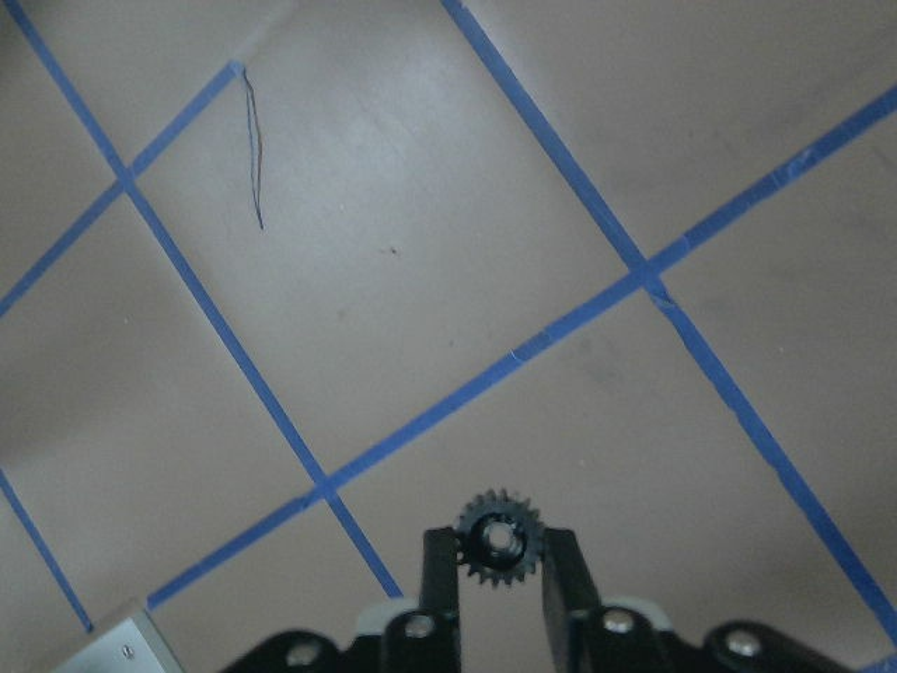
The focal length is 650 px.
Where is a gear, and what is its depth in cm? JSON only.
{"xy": [499, 532], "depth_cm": 16.6}
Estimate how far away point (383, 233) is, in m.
0.393
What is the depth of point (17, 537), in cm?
52.2
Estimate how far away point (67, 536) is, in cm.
50.5
